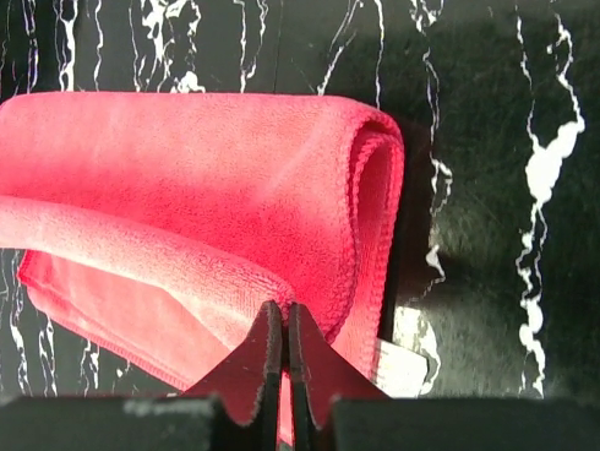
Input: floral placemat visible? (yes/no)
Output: No.
